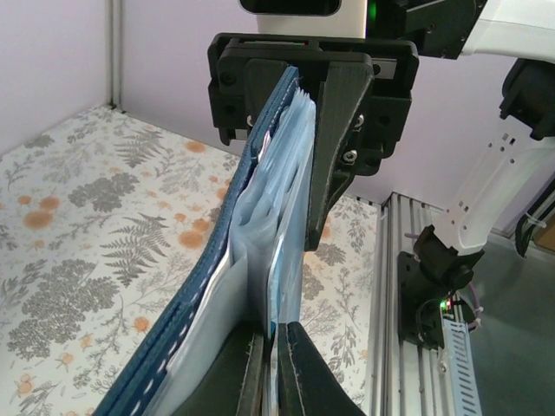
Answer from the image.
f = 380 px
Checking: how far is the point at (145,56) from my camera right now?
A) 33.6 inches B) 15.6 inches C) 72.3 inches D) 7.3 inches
A)

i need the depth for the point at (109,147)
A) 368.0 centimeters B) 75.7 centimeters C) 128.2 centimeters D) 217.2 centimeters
B)

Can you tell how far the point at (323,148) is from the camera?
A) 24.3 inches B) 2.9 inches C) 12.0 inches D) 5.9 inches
D)

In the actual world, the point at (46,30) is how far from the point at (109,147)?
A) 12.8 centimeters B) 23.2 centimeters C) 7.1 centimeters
B)

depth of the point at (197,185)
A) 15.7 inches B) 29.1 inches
B)

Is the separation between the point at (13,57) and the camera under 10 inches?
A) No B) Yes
A)

